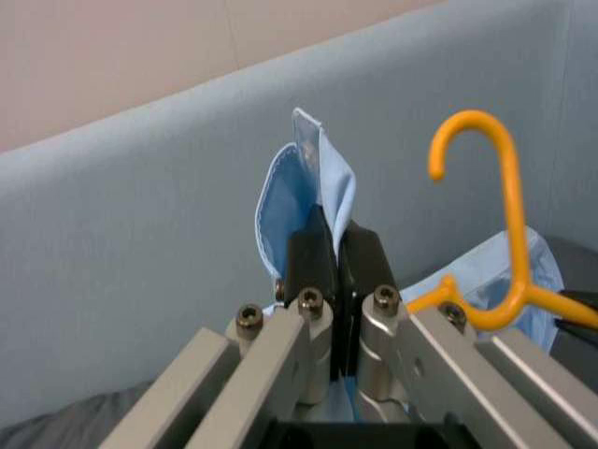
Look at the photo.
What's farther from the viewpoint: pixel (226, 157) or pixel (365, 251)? pixel (226, 157)
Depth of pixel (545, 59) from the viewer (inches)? 21.6
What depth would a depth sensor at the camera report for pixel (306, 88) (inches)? 20.1
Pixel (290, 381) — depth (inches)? 3.0
